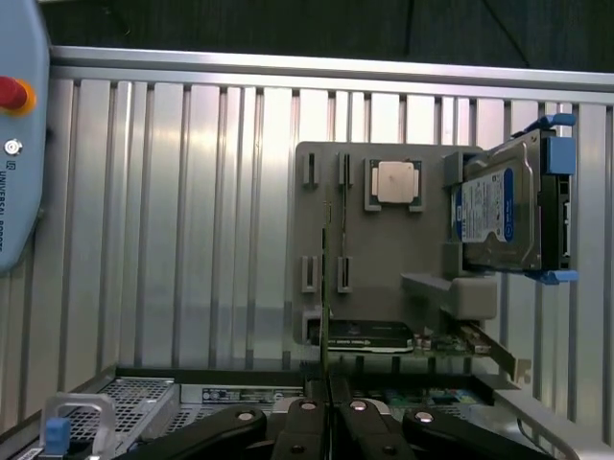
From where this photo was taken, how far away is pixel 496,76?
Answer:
Roughly 16.7 inches.
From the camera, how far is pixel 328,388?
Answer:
5.0 inches from the camera.
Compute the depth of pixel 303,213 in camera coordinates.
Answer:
That's 16.0 inches.
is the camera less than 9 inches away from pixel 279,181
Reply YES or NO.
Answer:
NO.
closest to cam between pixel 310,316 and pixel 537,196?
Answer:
Pretty sure it's pixel 537,196.
